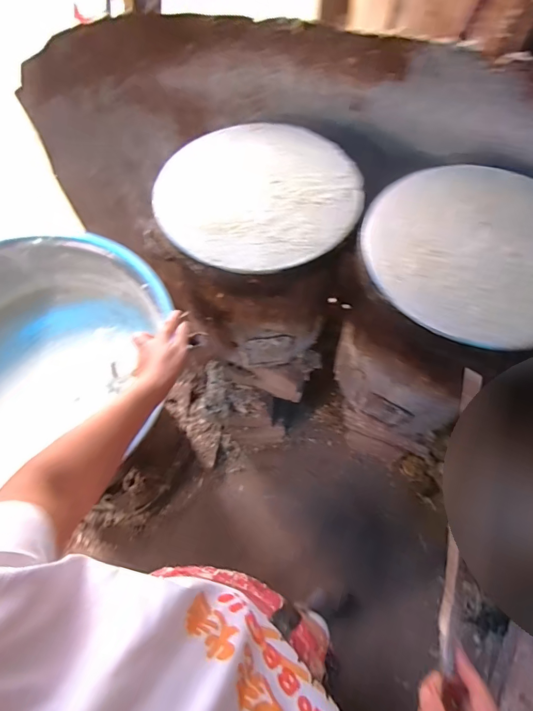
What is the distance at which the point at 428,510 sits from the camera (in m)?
1.26

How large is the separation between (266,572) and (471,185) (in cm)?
117.9

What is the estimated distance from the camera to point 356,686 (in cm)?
118.2

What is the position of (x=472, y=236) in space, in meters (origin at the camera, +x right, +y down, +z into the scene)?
(0.344, -0.199, 0.676)

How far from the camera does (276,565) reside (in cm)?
126.3

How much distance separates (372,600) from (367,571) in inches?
3.15

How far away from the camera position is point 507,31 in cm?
81.7

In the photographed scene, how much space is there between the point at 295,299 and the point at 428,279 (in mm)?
231

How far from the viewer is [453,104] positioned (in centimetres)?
80.9

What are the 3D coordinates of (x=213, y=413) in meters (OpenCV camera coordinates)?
(-0.155, 0.169, 1.176)

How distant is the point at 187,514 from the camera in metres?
1.36

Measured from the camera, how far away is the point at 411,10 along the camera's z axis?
1249mm

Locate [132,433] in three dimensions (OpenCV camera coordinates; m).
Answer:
(-0.160, 0.094, 0.485)

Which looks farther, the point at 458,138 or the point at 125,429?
the point at 458,138

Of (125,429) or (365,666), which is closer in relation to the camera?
(125,429)

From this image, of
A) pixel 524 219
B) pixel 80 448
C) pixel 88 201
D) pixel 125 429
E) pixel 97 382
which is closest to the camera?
pixel 80 448

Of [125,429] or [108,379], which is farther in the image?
[108,379]

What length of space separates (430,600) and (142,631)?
1.24 metres

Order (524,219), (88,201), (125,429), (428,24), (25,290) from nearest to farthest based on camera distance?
(125,429)
(524,219)
(25,290)
(88,201)
(428,24)

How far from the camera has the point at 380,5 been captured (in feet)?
5.57

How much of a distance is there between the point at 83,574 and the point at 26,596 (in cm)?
6.9

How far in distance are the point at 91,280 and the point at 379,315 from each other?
0.62m

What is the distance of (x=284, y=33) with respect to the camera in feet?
2.59
